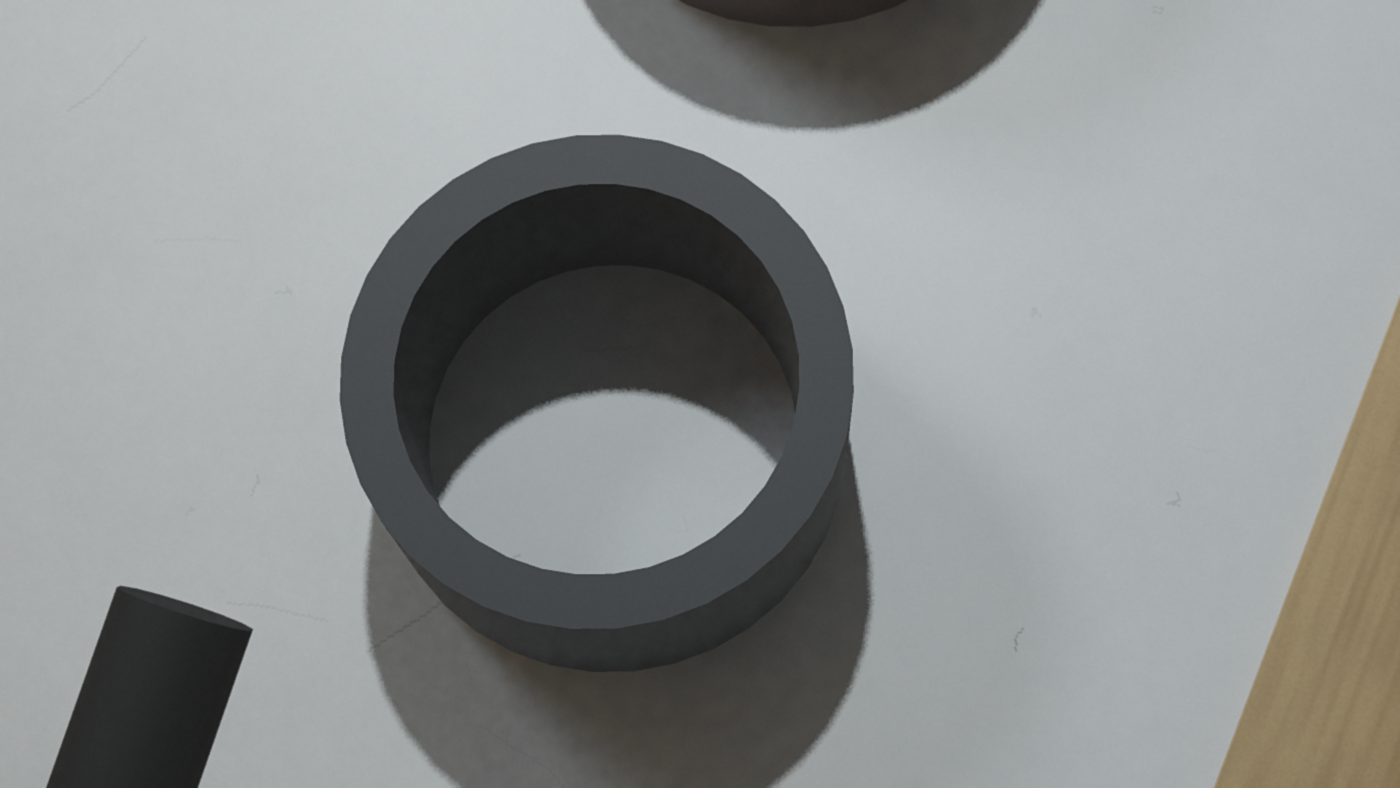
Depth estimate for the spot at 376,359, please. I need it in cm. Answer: roughly 45.3 centimetres
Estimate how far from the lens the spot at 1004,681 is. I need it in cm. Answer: roughly 48.1 centimetres
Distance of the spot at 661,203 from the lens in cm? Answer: roughly 46.6 centimetres
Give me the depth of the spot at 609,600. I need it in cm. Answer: roughly 43.9 centimetres
